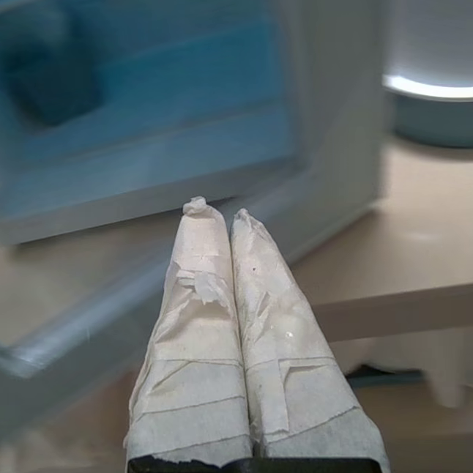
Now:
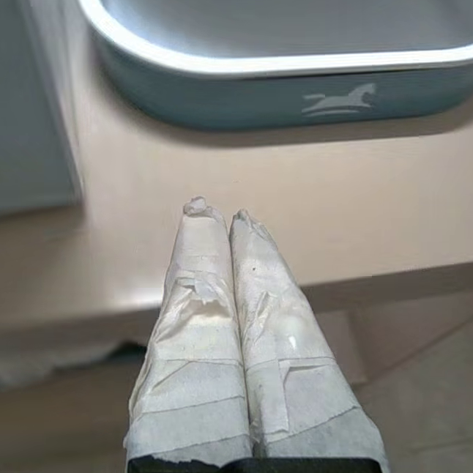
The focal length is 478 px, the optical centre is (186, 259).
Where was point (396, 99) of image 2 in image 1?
out of view
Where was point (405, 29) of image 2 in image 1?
out of view
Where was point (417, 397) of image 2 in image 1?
out of view
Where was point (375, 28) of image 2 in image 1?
out of view
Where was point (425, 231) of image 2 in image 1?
out of view
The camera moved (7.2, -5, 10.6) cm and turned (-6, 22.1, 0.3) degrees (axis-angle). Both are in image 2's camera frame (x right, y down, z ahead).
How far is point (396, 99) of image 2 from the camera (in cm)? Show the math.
Same point in image 1: out of view, so can't triangulate
Depth: about 36.1 cm
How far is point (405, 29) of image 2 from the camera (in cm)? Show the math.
Same point in image 1: out of view, so can't triangulate
Depth: about 43.5 cm
